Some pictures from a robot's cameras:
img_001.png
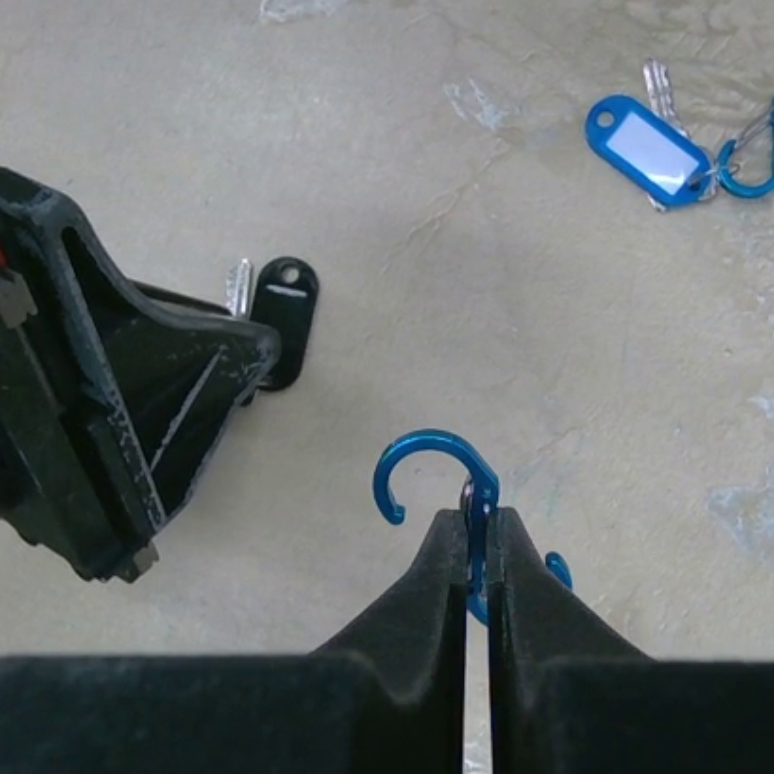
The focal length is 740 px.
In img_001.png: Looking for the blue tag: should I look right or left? right
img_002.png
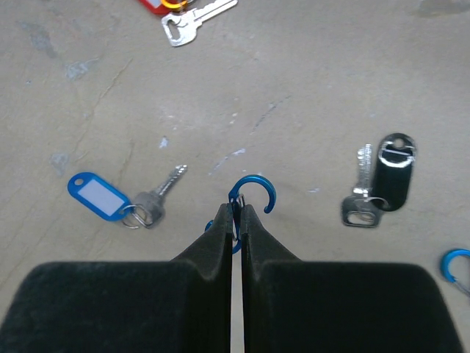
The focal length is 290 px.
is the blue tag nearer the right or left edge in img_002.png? left
